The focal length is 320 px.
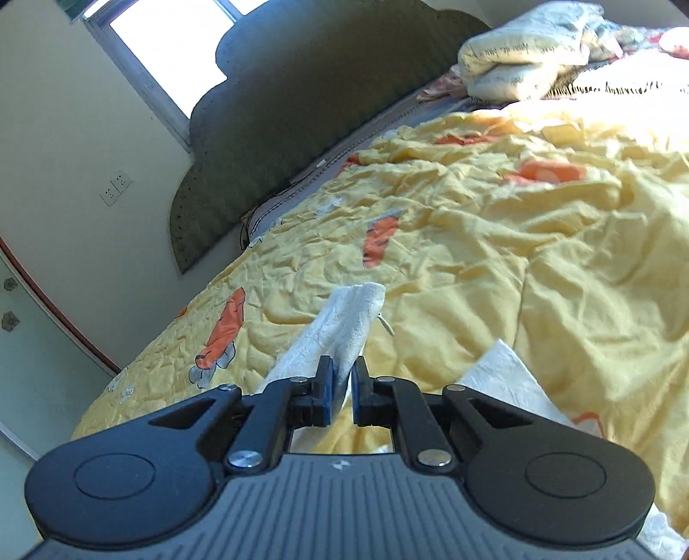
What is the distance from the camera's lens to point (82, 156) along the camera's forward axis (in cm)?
105.5

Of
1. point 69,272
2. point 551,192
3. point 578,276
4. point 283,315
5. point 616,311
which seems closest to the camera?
point 616,311

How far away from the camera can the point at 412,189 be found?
0.378 meters

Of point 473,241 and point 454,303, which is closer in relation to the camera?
point 454,303

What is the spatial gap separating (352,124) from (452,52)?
0.732m

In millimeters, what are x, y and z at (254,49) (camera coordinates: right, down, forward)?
(-379, -1041, 1078)

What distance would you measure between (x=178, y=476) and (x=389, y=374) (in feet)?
0.561

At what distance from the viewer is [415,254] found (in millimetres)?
286

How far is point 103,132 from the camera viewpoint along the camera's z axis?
1055 millimetres

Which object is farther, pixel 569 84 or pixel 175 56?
pixel 175 56

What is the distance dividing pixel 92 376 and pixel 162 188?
40.40 inches

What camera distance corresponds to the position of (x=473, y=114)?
481 millimetres

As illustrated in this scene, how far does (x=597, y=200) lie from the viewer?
0.168 metres

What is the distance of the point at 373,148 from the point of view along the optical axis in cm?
70.0

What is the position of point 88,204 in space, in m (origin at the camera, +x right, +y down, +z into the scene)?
(-1.207, -0.402, 1.146)

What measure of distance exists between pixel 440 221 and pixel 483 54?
56.5 cm

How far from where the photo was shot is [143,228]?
1.275 meters

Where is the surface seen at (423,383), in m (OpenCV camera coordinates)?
(0.048, 0.055, 0.181)

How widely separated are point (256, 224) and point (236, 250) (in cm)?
41.8

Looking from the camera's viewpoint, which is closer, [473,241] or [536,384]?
[536,384]

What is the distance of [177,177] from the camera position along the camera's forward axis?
1247 mm

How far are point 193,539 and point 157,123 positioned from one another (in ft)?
5.163

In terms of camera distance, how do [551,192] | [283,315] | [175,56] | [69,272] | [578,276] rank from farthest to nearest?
[69,272], [175,56], [283,315], [551,192], [578,276]
